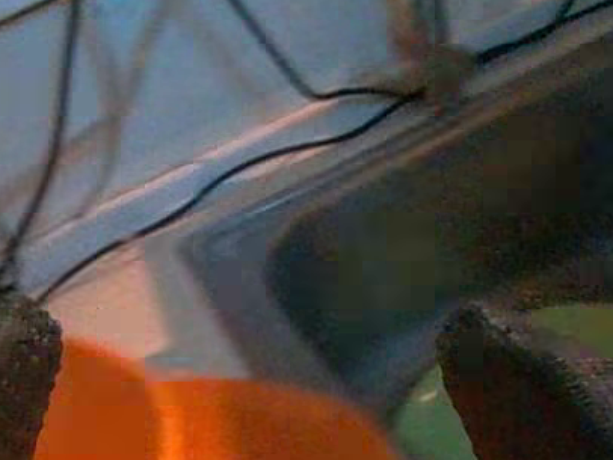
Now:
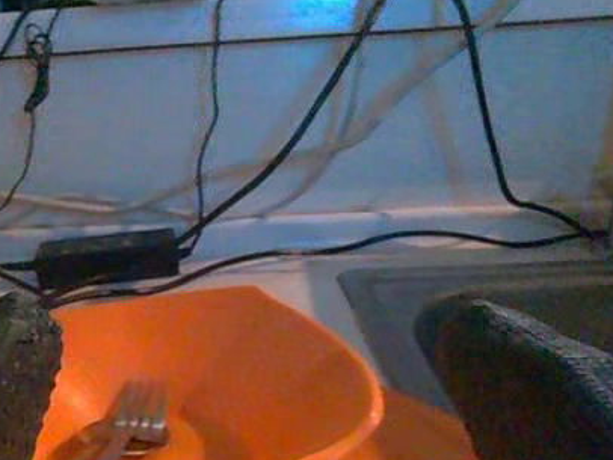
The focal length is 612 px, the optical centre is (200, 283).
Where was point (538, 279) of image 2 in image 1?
[375, 167]
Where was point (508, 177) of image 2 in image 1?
[302, 75]
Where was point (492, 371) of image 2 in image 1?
on the gripper
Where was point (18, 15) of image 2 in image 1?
out of view
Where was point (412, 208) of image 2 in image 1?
[229, 143]
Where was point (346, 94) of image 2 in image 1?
[102, 53]
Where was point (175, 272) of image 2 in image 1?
hidden
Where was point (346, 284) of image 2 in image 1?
[190, 252]
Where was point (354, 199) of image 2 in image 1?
[166, 158]
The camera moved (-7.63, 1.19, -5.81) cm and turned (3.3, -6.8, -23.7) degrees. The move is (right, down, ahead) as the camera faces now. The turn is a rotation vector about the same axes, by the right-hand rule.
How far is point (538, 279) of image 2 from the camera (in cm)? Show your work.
Match in image 1: (375, 167)
Lens distortion: small
Without the rotation = (375, 167) rotated by (-3.3, 6.8, 23.7) degrees = (480, 296)
Disparity in x = 480 − 538 = -58 px
Pixels from centre = 480 − 200 = 280 px
Depth = (focal length × move right − pixels from centre × move ahead) ÷ disparity = (612 × (-7.63) − 280 × (-5.81)) ÷ (-58) = (-4669.56 − (-1626.8)) ÷ (-58) = -3042.76 ÷ (-58) = 52.5 cm
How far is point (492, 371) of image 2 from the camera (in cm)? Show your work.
Match in image 1: it moves with the camera, so can't triangulate
Estimated depth ≈ 8.7 cm
